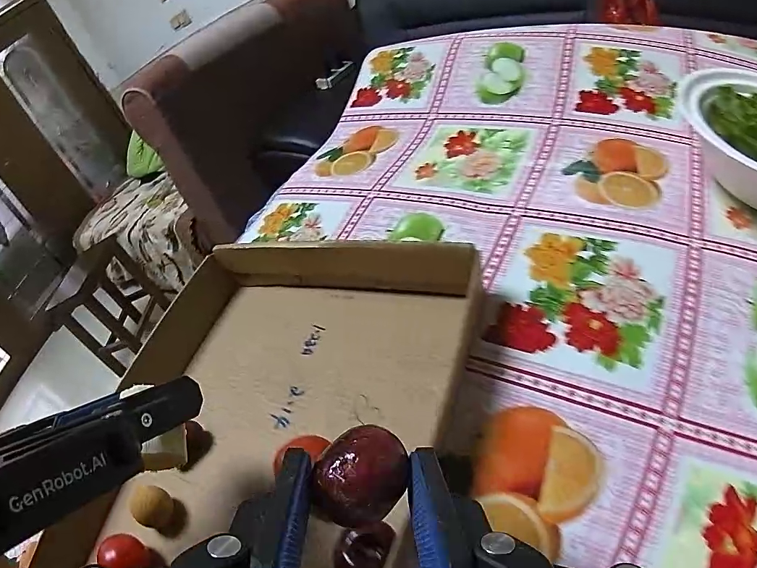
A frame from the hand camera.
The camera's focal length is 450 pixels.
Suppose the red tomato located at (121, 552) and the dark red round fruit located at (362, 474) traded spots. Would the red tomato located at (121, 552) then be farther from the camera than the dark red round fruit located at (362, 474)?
no
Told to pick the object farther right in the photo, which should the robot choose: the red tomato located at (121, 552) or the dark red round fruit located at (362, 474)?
the dark red round fruit
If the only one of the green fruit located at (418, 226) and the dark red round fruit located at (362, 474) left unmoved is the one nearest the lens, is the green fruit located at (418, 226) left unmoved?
no
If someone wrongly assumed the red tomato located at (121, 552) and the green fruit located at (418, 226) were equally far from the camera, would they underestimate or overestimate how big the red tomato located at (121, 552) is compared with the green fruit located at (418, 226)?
overestimate
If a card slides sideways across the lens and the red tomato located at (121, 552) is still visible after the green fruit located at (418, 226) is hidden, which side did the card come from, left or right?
right
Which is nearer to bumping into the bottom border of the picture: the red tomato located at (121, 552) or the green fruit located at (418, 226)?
the red tomato
